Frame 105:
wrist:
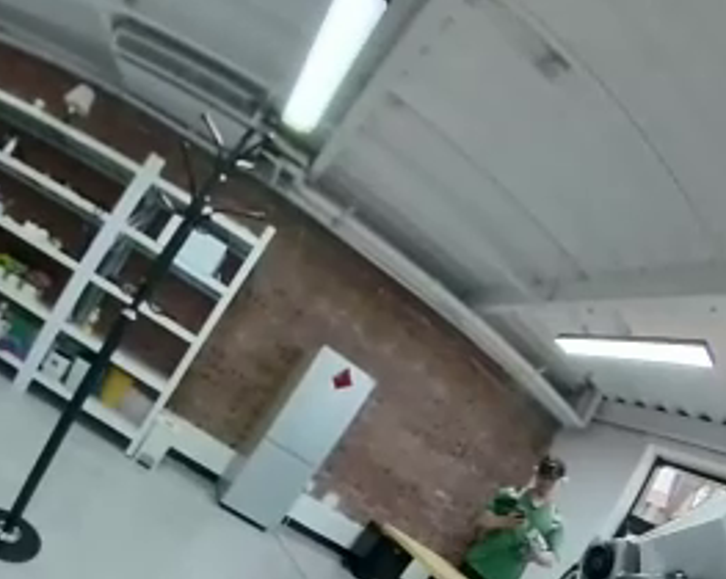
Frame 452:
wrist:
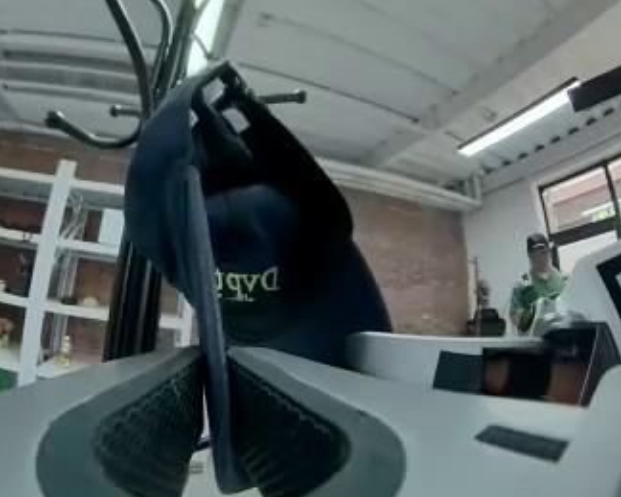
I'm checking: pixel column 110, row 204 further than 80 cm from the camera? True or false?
True
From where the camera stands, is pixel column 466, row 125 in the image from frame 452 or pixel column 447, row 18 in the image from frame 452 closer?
Pixel column 447, row 18 in the image from frame 452, it seems.
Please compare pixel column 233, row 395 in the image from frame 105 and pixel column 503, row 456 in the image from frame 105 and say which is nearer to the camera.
Pixel column 233, row 395 in the image from frame 105 is nearer.
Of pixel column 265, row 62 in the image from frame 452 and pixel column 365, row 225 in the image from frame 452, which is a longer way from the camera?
Pixel column 365, row 225 in the image from frame 452 is further.
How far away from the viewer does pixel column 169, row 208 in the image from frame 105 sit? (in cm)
Around 311 cm.
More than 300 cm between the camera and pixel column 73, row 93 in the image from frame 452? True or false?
False
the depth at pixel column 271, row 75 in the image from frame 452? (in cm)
Approximately 200 cm.
